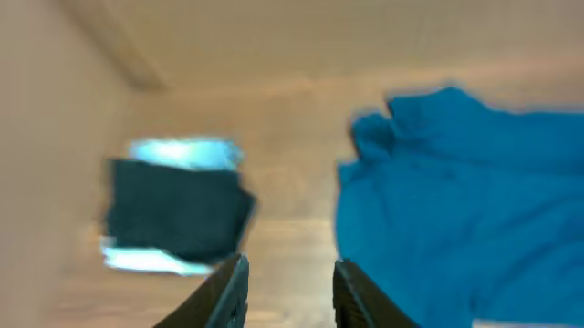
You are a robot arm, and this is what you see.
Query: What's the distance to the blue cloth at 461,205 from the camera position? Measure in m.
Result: I'd estimate 0.531 m.
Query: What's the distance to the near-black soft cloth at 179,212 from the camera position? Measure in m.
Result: I'd estimate 0.535 m.
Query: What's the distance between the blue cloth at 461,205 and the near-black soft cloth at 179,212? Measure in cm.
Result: 50.9 cm or so.
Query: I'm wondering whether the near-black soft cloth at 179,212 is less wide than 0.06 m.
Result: No
